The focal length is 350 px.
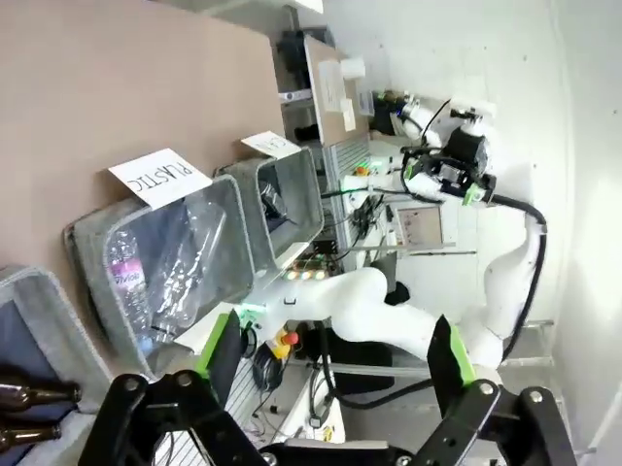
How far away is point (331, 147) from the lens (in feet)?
6.084

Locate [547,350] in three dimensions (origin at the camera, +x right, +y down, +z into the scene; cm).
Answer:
(236.8, 113.7, 286.2)

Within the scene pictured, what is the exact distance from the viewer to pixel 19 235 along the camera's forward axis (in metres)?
0.312

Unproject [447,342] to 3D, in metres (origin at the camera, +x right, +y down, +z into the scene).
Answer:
(0.051, 0.039, 0.122)

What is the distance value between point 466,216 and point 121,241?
3102mm

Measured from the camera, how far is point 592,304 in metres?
2.081

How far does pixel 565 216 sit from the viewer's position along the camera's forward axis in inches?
110.32

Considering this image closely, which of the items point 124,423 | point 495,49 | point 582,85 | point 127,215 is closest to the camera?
point 124,423

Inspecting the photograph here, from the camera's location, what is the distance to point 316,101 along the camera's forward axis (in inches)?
66.26

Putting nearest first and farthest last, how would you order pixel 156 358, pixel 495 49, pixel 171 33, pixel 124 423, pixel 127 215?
pixel 124 423 → pixel 127 215 → pixel 156 358 → pixel 171 33 → pixel 495 49

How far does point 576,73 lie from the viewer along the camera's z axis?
7.036 feet

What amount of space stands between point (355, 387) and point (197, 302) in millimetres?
2410

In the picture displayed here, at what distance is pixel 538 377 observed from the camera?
261.6 centimetres

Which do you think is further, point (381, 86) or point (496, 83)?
point (381, 86)

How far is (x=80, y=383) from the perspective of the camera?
13.69 inches

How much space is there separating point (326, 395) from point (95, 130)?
1.208 meters

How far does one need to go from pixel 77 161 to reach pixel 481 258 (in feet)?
11.028

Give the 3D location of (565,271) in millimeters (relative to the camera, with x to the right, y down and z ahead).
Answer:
(2390, 316, 2721)

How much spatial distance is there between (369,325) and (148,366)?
20.36 inches

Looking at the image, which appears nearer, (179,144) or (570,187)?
(179,144)

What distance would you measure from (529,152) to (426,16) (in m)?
1.580

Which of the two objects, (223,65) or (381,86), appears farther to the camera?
(381,86)

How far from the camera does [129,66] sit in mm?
461
